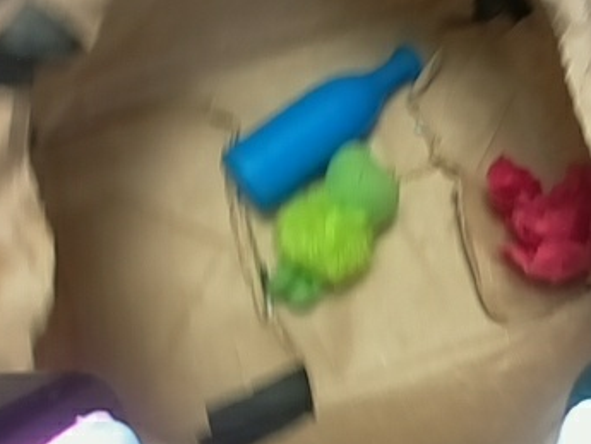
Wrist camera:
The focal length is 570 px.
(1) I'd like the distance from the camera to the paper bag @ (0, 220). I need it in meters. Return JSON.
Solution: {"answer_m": 0.177}
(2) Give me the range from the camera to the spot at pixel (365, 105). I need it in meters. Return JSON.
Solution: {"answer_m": 0.273}
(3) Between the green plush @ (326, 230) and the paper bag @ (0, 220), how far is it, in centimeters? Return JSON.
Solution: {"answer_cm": 12.8}
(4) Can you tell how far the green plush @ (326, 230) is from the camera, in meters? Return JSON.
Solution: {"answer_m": 0.251}
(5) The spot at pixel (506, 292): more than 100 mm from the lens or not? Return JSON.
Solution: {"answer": true}
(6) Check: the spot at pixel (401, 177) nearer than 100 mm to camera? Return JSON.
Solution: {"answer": false}
